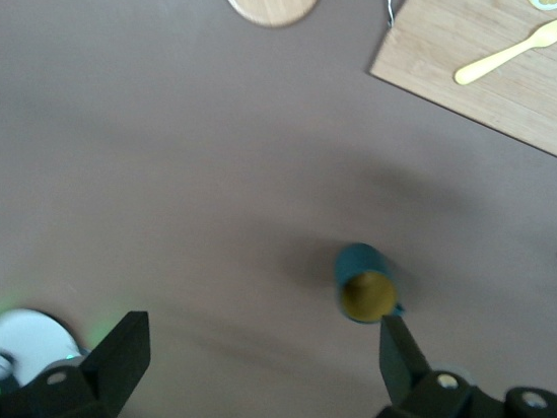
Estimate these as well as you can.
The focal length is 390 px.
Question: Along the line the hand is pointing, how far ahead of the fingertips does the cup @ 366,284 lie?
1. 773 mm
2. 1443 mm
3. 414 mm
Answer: 3. 414 mm

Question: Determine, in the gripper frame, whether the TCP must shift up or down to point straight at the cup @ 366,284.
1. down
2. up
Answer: 1. down

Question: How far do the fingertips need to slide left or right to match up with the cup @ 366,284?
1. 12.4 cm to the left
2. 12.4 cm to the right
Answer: 2. 12.4 cm to the right

